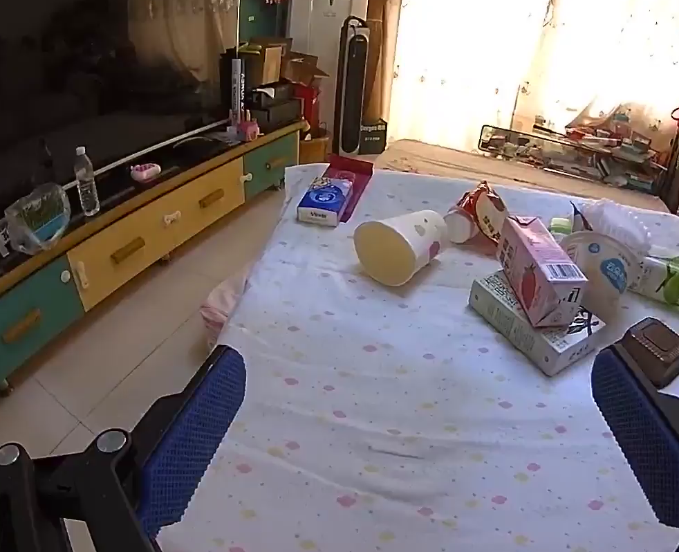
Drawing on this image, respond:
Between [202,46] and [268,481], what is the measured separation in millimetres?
2017

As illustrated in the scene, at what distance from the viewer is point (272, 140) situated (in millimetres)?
2071

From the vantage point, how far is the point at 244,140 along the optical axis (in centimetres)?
190.6

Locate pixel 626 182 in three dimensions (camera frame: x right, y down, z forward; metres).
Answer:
(1.756, -0.556, 2.145)

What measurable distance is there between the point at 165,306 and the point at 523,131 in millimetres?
2489

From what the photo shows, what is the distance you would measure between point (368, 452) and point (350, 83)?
248.1 cm

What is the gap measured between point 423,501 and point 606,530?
12.6 cm

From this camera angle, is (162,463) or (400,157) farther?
(400,157)

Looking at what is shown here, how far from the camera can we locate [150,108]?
1.616 m

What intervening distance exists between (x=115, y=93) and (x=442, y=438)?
1.706 meters

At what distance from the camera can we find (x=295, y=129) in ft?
7.287

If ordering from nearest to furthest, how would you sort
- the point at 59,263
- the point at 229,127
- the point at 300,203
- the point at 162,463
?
1. the point at 162,463
2. the point at 300,203
3. the point at 59,263
4. the point at 229,127

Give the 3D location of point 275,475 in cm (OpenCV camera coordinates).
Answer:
(-4.6, 13.1, 25.7)

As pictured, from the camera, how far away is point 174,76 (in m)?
1.676

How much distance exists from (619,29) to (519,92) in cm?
87.3

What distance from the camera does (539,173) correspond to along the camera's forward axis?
2.283 m

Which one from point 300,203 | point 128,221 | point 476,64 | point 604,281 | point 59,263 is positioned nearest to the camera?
point 604,281

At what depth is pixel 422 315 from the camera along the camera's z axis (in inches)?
15.42

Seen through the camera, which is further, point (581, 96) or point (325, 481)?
point (581, 96)

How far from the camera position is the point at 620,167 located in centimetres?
219.6

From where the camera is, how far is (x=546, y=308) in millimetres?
318

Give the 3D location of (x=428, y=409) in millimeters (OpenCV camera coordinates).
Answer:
(63, 101, 303)

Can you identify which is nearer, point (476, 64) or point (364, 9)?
point (364, 9)
